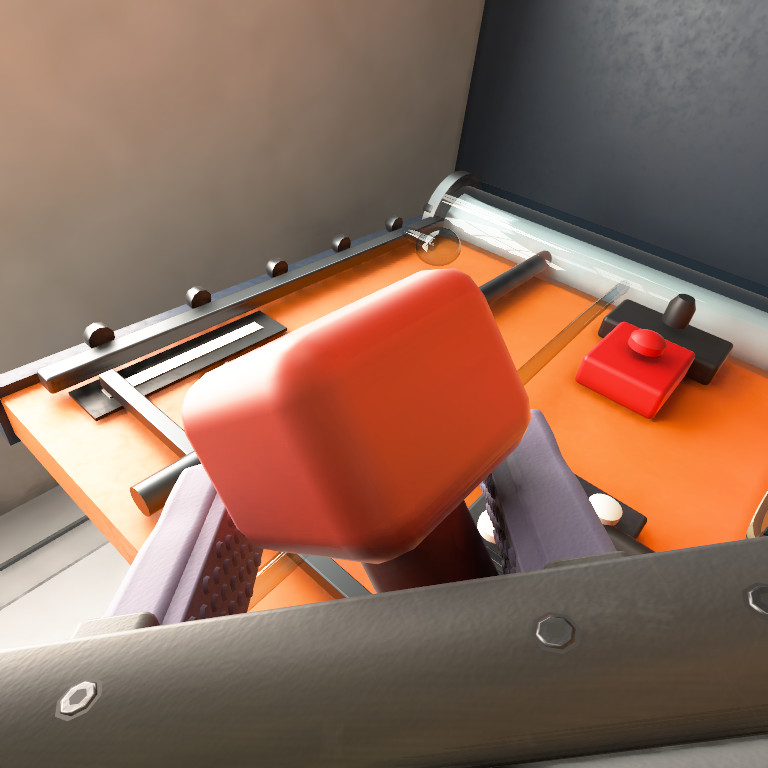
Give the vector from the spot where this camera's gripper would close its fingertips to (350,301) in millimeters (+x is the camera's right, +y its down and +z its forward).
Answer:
(-109, -287, 1741)

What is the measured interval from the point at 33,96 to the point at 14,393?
957 millimetres

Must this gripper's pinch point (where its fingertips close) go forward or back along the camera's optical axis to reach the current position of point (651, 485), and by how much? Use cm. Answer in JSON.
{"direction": "forward", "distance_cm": 121.4}

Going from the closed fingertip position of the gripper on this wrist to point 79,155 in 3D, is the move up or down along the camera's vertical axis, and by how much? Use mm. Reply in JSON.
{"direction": "up", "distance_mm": 772}

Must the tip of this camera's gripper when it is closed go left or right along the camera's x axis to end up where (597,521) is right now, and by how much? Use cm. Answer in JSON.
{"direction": "right", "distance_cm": 3.7}

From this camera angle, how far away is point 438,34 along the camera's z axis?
2916 mm

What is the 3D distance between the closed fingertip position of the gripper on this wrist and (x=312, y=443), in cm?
8.2

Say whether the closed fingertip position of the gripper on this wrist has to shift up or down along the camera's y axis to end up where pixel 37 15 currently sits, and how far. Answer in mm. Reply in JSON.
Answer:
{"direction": "up", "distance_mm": 1067}

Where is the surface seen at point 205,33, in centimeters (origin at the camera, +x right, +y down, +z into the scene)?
(-63.7, -125.1, 199.6)

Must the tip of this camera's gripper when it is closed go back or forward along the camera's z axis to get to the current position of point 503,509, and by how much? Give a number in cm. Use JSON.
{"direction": "back", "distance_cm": 6.0}

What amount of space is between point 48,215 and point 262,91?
0.977 meters

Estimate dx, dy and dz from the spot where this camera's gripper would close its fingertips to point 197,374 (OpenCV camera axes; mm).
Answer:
(-501, -34, 1362)

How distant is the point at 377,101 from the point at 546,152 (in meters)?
1.044

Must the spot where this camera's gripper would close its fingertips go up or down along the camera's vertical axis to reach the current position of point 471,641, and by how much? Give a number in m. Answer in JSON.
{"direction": "down", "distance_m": 0.018}

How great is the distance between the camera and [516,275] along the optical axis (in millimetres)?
2002

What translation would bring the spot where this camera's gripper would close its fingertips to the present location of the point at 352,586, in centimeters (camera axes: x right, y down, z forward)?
(-5.2, 35.3, 84.5)

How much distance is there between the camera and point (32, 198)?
5.987ft

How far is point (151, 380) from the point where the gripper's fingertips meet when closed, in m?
1.433

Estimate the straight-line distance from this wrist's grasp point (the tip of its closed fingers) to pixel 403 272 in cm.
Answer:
199.2

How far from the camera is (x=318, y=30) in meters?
2.349
